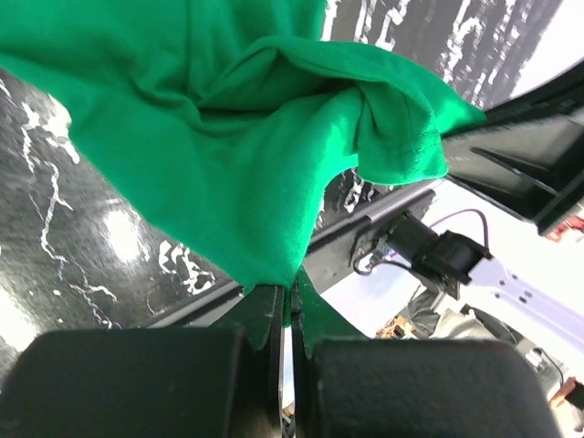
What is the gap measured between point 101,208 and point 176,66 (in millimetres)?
102

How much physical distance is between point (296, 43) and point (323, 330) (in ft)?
0.471

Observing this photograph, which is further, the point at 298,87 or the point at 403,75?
the point at 298,87

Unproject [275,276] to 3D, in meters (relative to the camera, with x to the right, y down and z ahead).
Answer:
(-0.006, 0.018, 0.118)

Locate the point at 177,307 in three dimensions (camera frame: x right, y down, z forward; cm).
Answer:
(-11.1, 8.1, 34.1)

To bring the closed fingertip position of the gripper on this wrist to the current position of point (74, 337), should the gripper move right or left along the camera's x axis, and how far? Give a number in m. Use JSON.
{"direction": "left", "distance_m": 0.019}

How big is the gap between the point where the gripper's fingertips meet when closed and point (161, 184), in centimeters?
7.8

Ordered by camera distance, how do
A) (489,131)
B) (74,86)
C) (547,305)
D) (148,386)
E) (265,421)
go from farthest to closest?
(547,305), (489,131), (74,86), (265,421), (148,386)

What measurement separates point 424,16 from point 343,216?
0.234 m

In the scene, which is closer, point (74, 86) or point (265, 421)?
point (265, 421)

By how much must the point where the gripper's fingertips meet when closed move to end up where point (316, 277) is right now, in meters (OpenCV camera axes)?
(0.034, 0.059, 0.357)

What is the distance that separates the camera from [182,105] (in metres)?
0.199

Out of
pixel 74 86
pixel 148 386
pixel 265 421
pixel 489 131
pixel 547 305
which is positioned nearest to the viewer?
pixel 148 386

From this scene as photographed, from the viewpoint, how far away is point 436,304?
154.5 centimetres

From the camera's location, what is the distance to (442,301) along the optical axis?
60.12 inches

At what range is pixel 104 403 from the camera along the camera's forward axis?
0.096 ft

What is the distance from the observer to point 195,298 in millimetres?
353

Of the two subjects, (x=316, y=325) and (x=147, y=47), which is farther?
(x=147, y=47)

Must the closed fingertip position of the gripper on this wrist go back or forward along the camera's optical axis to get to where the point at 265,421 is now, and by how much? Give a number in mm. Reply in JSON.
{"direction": "back", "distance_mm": 88}

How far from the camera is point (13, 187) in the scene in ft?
0.603

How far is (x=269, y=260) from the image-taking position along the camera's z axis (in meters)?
0.128

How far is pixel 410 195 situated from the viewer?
56.8 cm

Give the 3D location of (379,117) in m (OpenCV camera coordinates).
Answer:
(0.039, -0.048, 0.163)

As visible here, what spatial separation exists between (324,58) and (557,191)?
0.138m

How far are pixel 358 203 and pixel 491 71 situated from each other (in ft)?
0.874

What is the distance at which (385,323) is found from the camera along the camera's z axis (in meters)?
1.071

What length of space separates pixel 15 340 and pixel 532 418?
30.7cm
